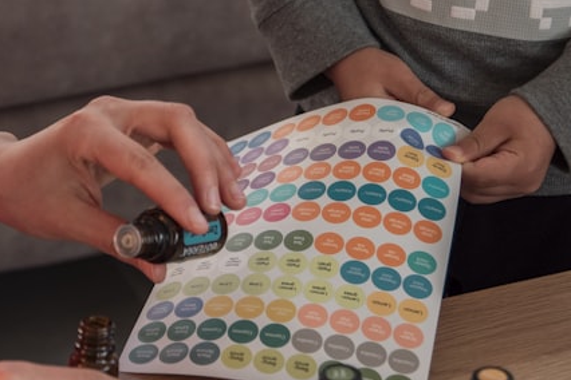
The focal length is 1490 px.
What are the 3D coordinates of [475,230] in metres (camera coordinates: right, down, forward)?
(0.16, 0.03, 1.30)

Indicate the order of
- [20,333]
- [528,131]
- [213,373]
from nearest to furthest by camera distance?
[213,373], [528,131], [20,333]

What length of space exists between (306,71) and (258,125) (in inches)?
34.8

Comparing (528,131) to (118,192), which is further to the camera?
(118,192)

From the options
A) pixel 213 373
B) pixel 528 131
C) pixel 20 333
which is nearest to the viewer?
pixel 213 373

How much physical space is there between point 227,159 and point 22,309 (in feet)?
3.55

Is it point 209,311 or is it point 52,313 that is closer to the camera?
point 209,311

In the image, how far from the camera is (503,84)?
47.7 inches

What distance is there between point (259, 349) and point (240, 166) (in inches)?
7.9

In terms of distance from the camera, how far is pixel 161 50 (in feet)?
6.39

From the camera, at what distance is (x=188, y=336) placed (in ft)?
2.89

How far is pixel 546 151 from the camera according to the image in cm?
114

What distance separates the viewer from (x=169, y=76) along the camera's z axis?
1998mm

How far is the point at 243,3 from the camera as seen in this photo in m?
1.95

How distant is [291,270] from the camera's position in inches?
36.1

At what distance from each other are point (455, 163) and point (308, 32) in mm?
235

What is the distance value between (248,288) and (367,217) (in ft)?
0.31

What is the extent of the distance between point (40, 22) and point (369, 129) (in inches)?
36.4

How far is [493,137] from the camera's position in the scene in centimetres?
114

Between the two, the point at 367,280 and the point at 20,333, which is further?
the point at 20,333

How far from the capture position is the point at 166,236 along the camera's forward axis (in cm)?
87

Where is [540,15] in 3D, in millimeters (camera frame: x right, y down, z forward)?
(197, -136, 1169)

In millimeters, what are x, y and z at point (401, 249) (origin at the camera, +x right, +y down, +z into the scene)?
(71, 37, 930)
